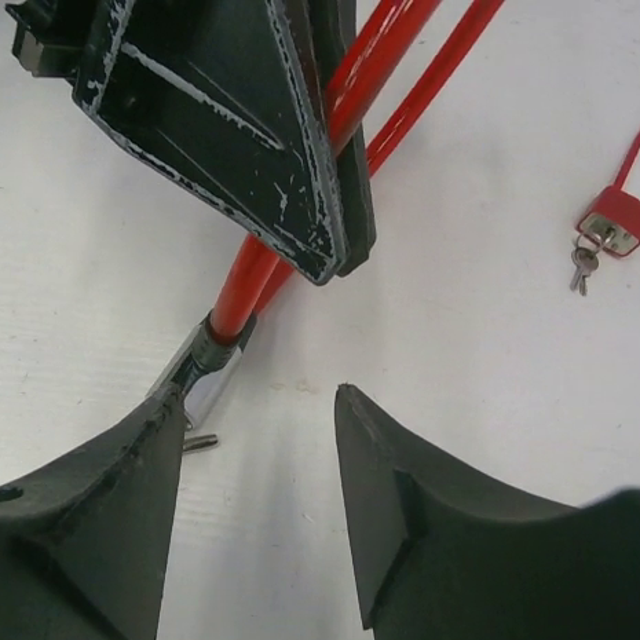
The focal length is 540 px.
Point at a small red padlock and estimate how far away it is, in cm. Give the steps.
Position in the image: (617, 220)
Opposite edges: (601, 245), (633, 197)
Apparent span = sqrt((633 - 601)^2 + (245 - 197)^2) = 58 px
True span ≈ 3.5 cm
Distance from the camera = focal length * true span / apparent span = 540 * 3.5 / 58 = 32.6 cm
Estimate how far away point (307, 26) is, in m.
0.130
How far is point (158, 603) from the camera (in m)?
0.115
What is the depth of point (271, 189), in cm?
14.2
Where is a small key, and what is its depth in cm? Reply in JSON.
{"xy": [587, 262], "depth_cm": 31.2}
